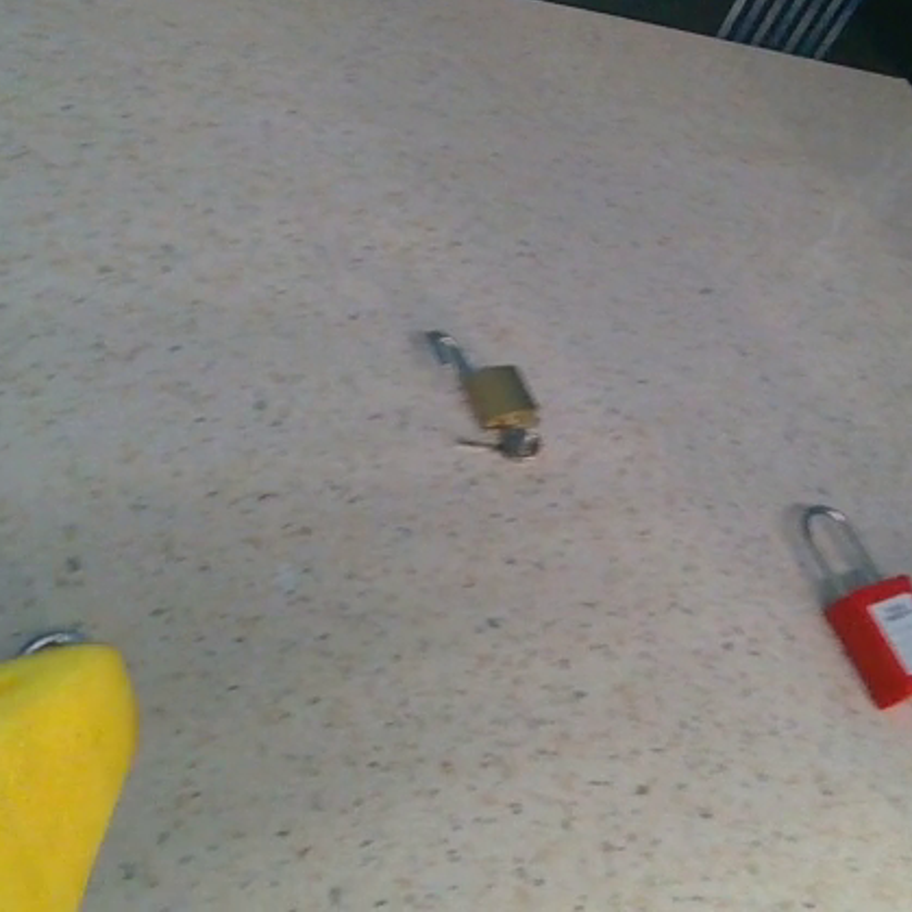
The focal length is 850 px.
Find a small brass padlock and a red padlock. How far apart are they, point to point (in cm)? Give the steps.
Small brass padlock: at (503, 405), depth ≈ 35.0 cm
Red padlock: at (900, 649), depth ≈ 33.7 cm
Gap across the image ≈ 18.6 cm
Depth gap = 35.0 − 33.7 = 1.3 cm
Straight-line distance = √(gap across the image² + depth gap²) = √(18.6² + 1.3²) = 18.6 cm
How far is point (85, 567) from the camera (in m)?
0.260
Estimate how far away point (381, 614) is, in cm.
28.6
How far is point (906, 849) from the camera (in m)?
0.306
